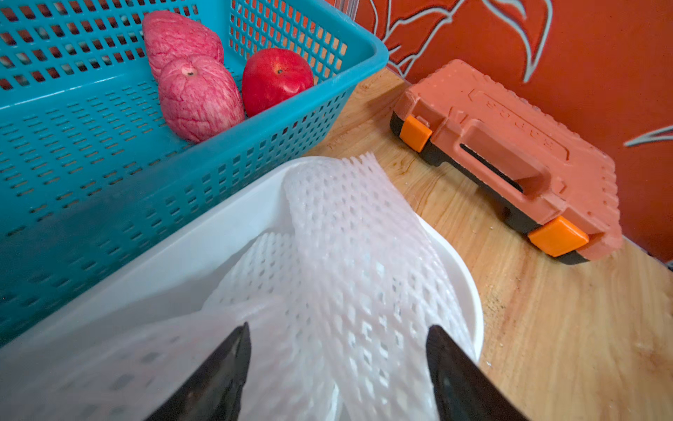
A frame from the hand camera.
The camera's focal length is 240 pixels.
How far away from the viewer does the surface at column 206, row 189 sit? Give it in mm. Looks like 144 millimeters.
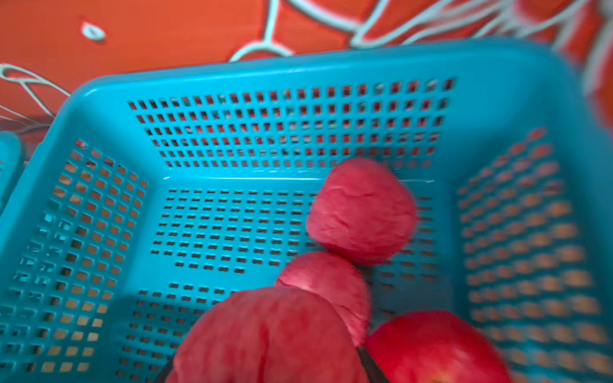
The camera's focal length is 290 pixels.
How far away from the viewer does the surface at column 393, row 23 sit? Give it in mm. Looks like 193 millimeters.
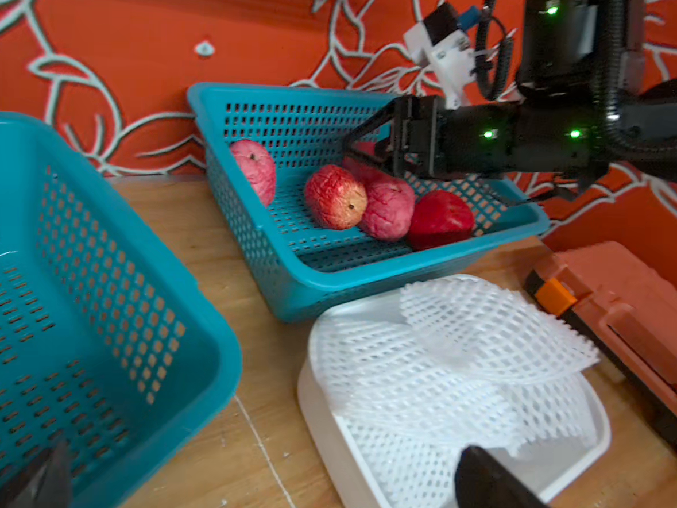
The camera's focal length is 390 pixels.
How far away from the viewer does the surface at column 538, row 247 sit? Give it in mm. Looks like 665 millimeters.
